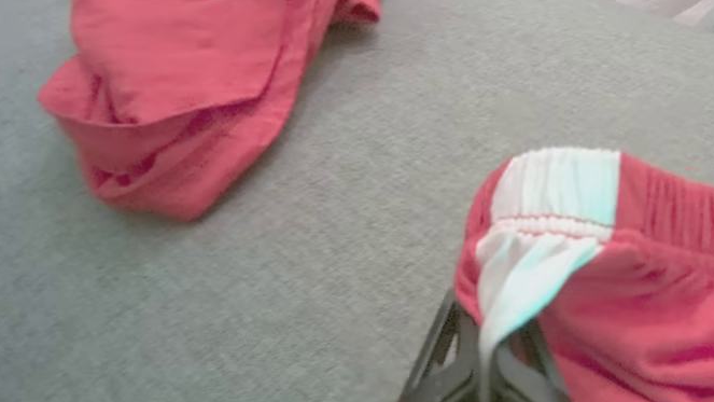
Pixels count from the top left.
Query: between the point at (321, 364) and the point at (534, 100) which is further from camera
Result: the point at (534, 100)
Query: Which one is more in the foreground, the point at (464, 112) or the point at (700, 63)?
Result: the point at (464, 112)
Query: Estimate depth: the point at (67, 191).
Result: approximately 21.2 centimeters
